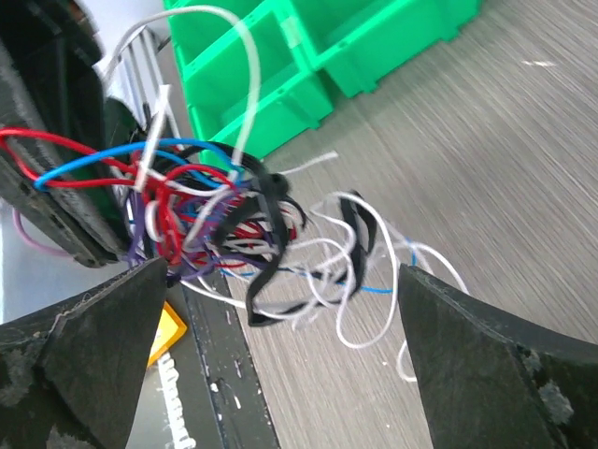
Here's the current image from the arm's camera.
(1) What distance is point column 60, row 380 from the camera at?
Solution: 80 mm
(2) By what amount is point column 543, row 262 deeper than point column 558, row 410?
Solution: 251 mm
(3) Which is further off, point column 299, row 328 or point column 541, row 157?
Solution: point column 299, row 328
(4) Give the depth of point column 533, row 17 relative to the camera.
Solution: 369 mm
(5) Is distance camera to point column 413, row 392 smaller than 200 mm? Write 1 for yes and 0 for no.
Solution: 0
